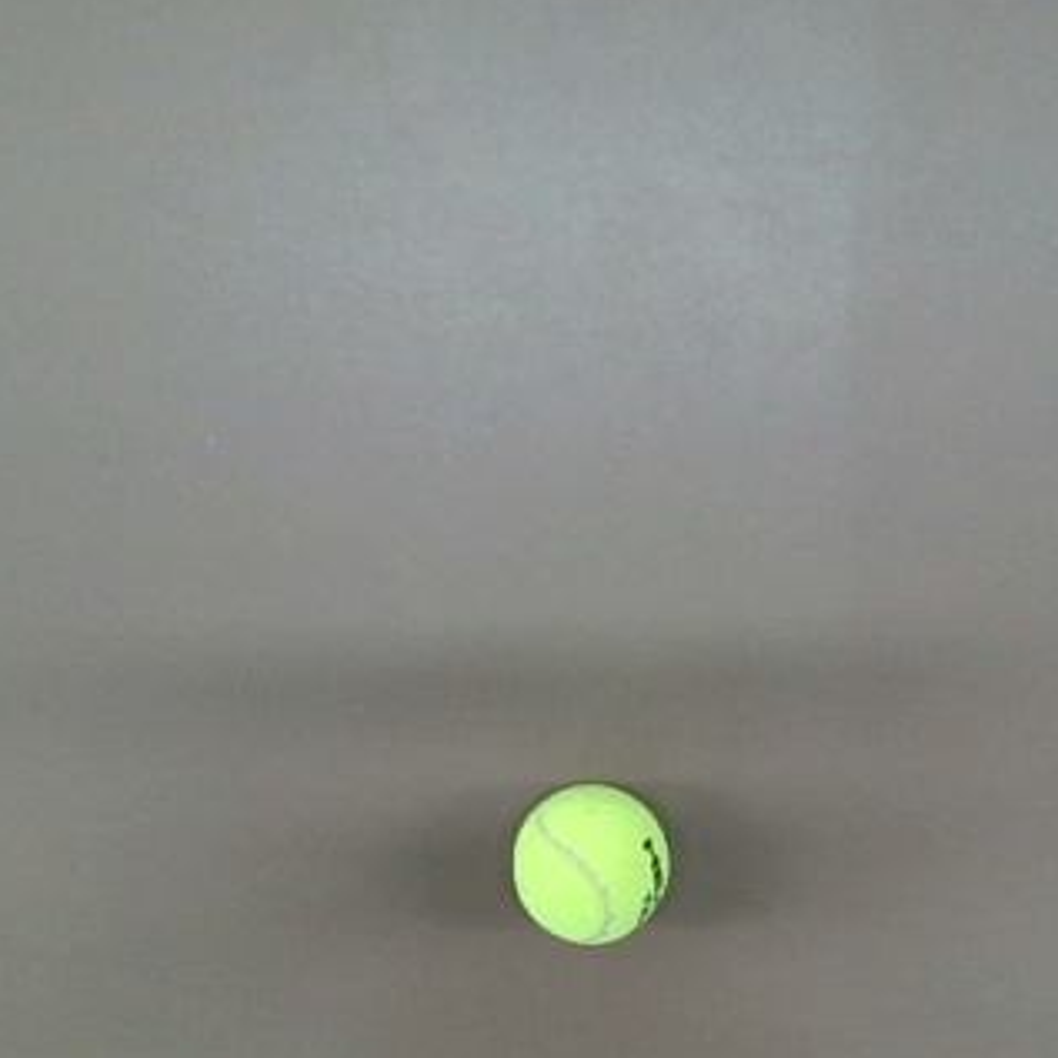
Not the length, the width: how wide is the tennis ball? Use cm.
6.3 centimeters
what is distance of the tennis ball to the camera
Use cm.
51.2 centimeters
